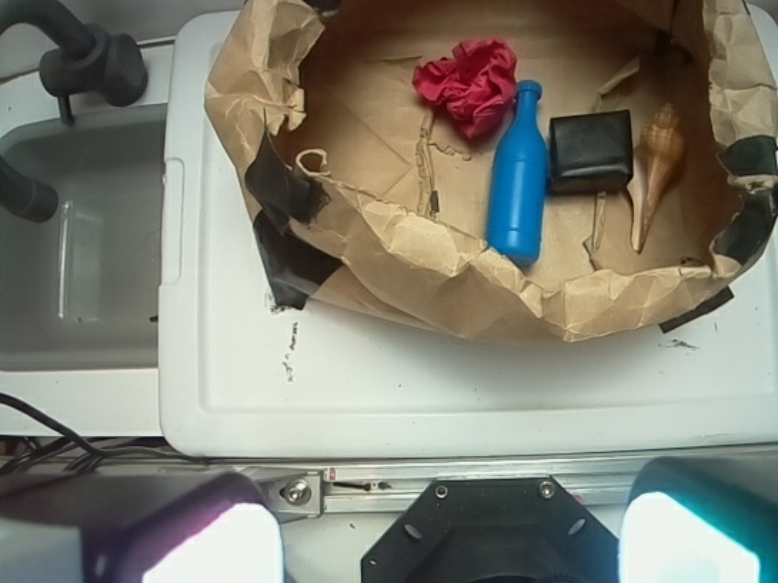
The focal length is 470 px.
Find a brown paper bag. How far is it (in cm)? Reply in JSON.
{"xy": [617, 43], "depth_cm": 29.4}
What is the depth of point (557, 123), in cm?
27.8
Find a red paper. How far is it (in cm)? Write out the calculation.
Location: (474, 84)
Opposite edges: (445, 108), (507, 47)
Size in the image = √((507 − 445)² + (108 − 47)²) = 87 px
Real size ≈ 5.3 cm
Depth = focal length × real size ÷ size in the image = 470 × 5.3 ÷ 87 = 28.6 cm
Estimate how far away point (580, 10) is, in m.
0.290
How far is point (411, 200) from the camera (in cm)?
29.4
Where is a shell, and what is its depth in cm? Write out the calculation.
Location: (651, 150)
Opposite edges: (631, 232), (675, 110)
Size in the image = √((675 − 631)² + (232 − 110)²) = 130 px
Real size ≈ 7.7 cm
Depth = focal length × real size ÷ size in the image = 470 × 7.7 ÷ 130 = 27.8 cm
